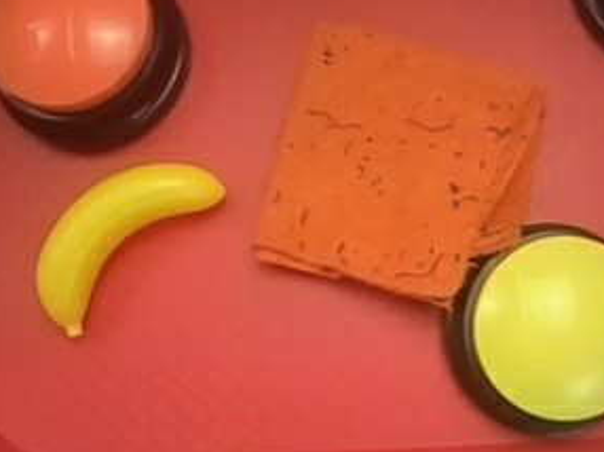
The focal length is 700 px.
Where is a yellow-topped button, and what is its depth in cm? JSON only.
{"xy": [556, 328], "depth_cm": 26.9}
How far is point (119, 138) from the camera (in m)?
0.299
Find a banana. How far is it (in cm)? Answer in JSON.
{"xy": [117, 231], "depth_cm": 28.6}
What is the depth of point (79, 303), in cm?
28.7
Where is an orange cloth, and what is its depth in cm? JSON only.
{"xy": [398, 163], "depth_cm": 28.9}
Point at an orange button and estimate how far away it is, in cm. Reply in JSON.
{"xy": [77, 34], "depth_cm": 27.5}
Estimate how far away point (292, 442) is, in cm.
29.2
